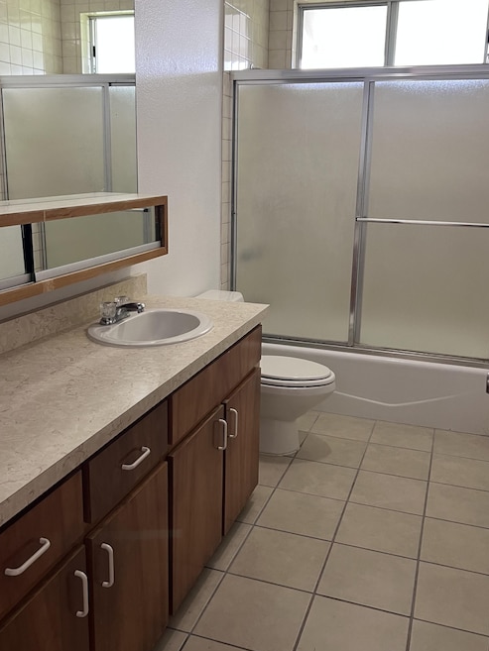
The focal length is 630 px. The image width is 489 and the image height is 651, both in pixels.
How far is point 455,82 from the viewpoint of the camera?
10.3 feet

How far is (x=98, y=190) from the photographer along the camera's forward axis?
85.8 inches

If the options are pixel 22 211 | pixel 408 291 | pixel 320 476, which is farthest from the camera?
pixel 408 291

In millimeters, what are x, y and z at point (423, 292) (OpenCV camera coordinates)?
(987, -182, 3450)

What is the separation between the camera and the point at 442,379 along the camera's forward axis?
341cm

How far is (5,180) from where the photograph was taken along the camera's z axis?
173cm

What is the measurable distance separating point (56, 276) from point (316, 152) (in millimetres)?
2051

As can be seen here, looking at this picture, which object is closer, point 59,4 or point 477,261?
point 59,4

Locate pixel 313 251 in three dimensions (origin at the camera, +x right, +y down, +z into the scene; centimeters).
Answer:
(40, -43, 359)

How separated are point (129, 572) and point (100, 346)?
0.68m

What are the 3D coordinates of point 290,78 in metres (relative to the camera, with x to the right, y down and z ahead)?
(0.25, -1.36, 3.38)

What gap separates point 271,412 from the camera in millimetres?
2968

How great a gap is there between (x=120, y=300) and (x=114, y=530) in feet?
3.09

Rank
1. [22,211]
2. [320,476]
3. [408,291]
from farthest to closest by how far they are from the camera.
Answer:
1. [408,291]
2. [320,476]
3. [22,211]

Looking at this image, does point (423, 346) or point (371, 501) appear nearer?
point (371, 501)

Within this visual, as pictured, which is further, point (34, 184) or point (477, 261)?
point (477, 261)

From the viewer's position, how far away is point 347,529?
248 cm

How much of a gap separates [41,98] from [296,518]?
71.1 inches

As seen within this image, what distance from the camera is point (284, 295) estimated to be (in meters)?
3.70

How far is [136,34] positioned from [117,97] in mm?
285

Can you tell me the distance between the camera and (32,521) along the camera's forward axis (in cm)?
116

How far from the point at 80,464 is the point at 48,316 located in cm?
83

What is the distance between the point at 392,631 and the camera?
6.43ft
